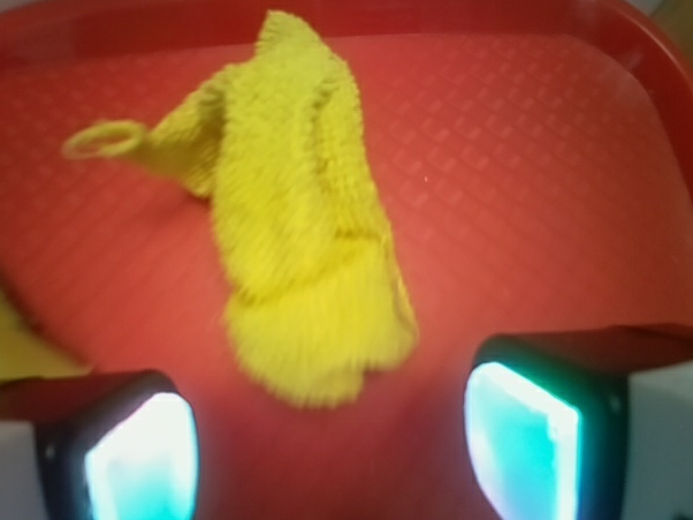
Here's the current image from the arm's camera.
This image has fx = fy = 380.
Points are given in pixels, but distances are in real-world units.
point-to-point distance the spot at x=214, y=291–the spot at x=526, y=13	0.153 metres.
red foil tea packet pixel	Not in frame.
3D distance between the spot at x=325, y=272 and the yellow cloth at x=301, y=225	0.010 metres.
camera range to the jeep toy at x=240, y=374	Not in this picture.
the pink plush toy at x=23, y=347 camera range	Not in view.
